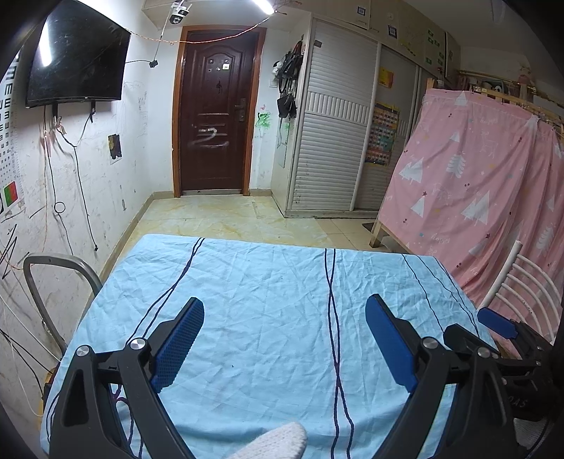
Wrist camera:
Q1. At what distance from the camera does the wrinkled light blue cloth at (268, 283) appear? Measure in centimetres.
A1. 28 cm, roughly.

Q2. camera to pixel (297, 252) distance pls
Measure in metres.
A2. Approximately 0.35 m.

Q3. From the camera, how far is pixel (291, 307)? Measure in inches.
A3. Roughly 10 in from the viewpoint.

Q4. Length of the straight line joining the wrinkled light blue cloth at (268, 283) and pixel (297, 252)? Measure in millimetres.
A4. 87 mm

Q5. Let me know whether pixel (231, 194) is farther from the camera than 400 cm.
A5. no

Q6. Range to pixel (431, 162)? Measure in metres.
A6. Estimated at 1.27 m.

